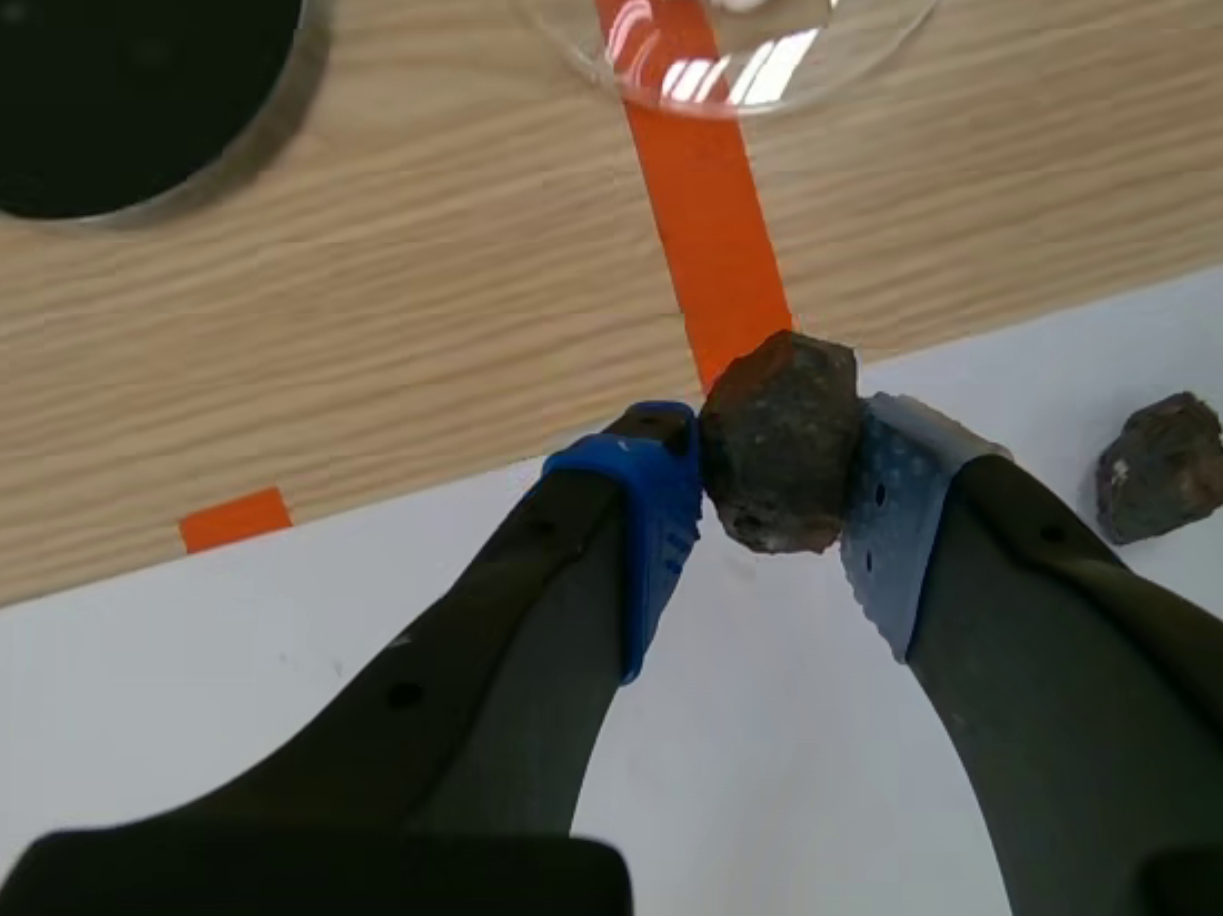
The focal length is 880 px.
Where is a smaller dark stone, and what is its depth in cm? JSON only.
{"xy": [1168, 465], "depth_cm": 15.0}
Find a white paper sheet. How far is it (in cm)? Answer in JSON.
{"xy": [752, 779], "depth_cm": 16.7}
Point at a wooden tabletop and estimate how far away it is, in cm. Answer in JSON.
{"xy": [421, 287], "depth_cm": 16.4}
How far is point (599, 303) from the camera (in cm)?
16.5
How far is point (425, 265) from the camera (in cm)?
16.4
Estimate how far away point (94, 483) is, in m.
0.163
